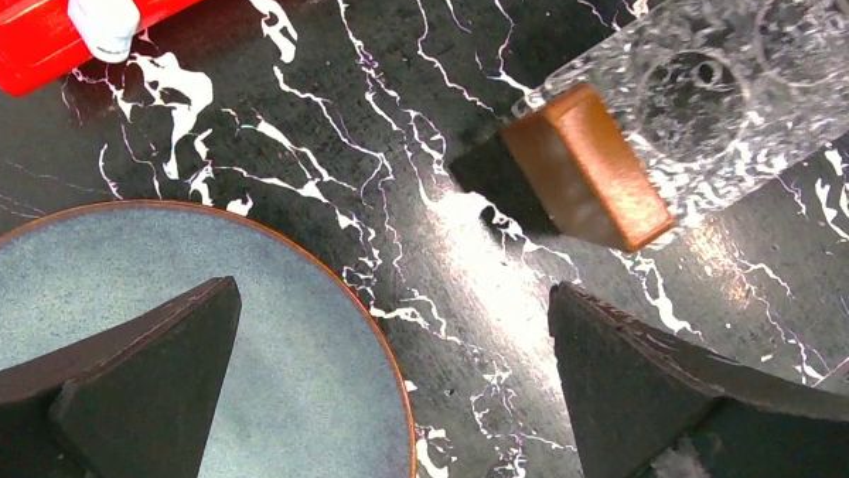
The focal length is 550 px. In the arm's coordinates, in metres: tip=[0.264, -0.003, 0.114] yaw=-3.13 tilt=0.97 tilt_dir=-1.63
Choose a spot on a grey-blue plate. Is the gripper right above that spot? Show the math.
Grey-blue plate: pixel (306, 477)
Going straight down, the gripper lands at: (368, 289)
Offset right in the picture ≈ -0.025 m
Offset up in the picture ≈ -0.080 m
Picture right, in the arm's axes = (cos(yaw), sin(yaw)) = (cos(-3.13), sin(-3.13)) = (-1.000, -0.012)
Picture up, in the arm's axes = (-sin(yaw), cos(yaw)) = (0.012, -1.000)
Move = offset right × picture right + offset up × picture up = -0.025 × (-1.000, -0.012) + (-0.080) × (0.012, -1.000) = (0.024, 0.080) m
Target = tip + move = (0.264, -0.003) + (0.024, 0.080) = (0.288, 0.077) m
Length of the move = √(0.024² + 0.080²) = 0.084 m
Lined up (within 0.02 m)? 0.084 ≥ 0.02, so no
